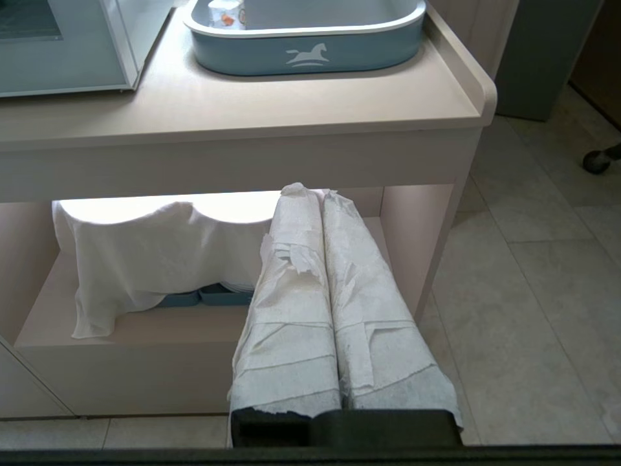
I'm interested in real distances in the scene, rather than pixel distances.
Q1. how far is it pixel (244, 219) to pixel (528, 243)
A1. 119.1cm

Q2. Which object lies further away from the lens, pixel (194, 390) or the mini fridge near (142, 26)?
A2. pixel (194, 390)

Q3. Where along the depth axis is pixel (207, 207), counting from the camera?
A3. 72.7cm

Q4. What's the depth to pixel (59, 297)?
A4. 88.4cm

Q5. Checking: how far is pixel (52, 19) from my camera right now?
A5. 46.0cm

